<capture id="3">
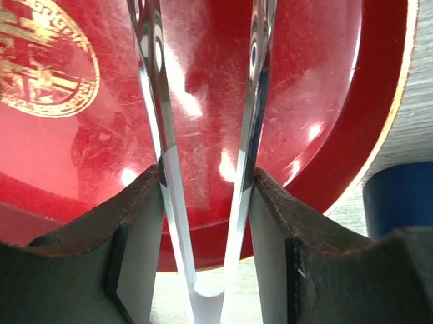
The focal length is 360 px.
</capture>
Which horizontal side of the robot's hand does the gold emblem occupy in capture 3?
left
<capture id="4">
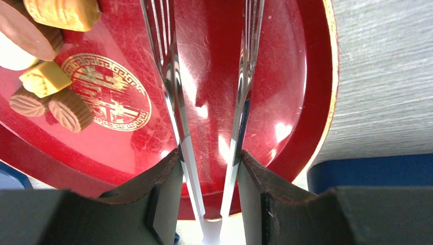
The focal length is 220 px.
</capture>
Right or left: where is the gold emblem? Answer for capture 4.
left
